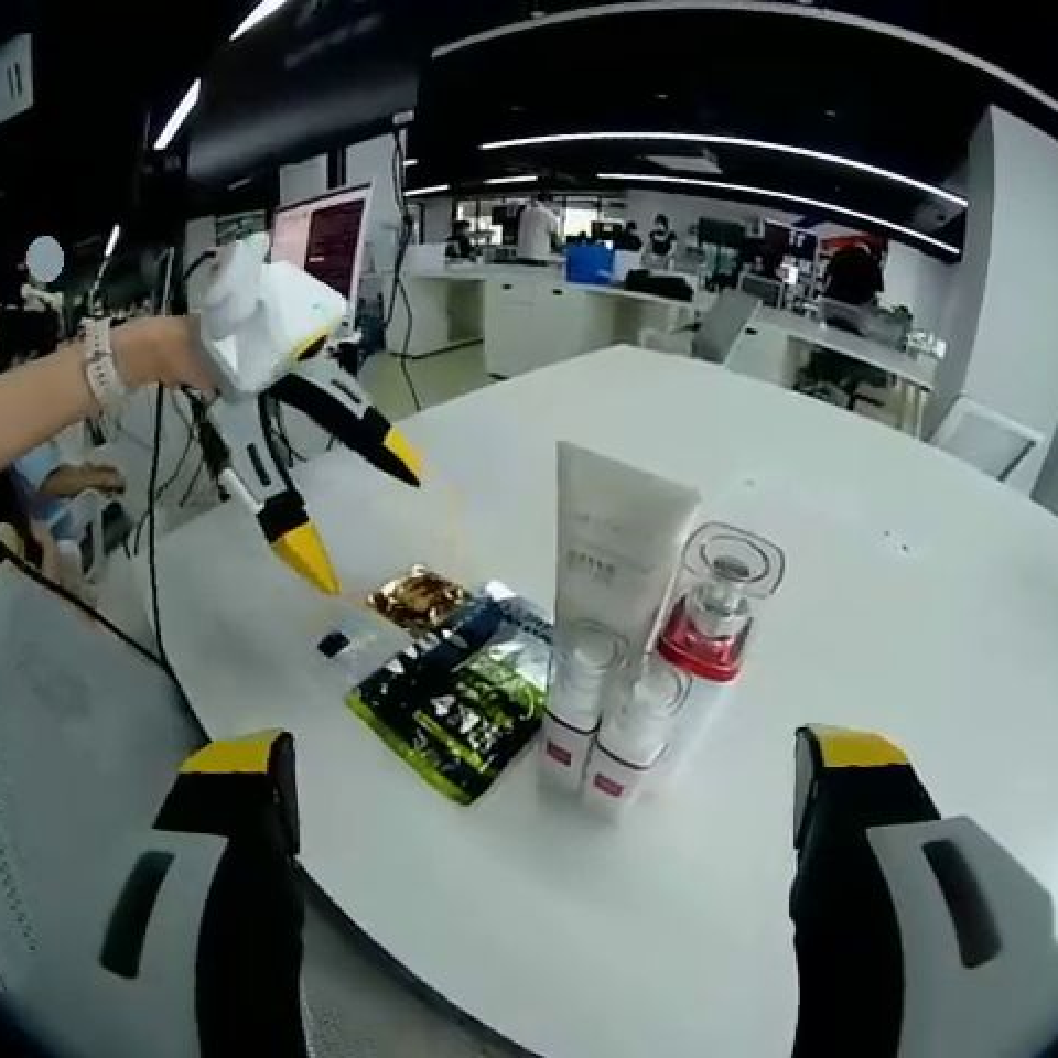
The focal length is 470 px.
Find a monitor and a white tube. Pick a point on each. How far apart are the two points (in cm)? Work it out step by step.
Monitor: at (320, 232), depth ≈ 56.9 cm
White tube: at (624, 519), depth ≈ 17.5 cm
Gap across the image ≈ 61.2 cm
Depth gap = 56.9 − 17.5 = 39.4 cm
Straight-line distance = √(gap across the image² + depth gap²) = √(61.2² + 39.4²) = 72.8 cm
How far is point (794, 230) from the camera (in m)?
3.555
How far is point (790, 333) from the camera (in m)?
1.949
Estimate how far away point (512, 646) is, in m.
0.330
